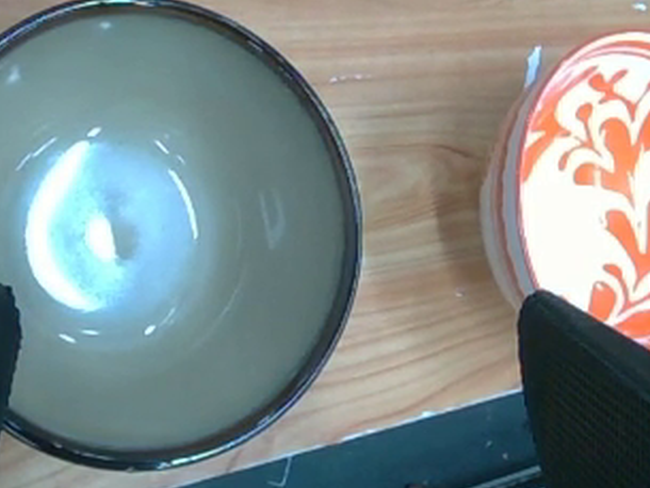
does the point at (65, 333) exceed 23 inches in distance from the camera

No.

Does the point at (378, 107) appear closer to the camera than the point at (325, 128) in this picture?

No.

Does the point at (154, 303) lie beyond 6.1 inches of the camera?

Yes.

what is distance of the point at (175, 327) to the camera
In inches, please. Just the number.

10.3

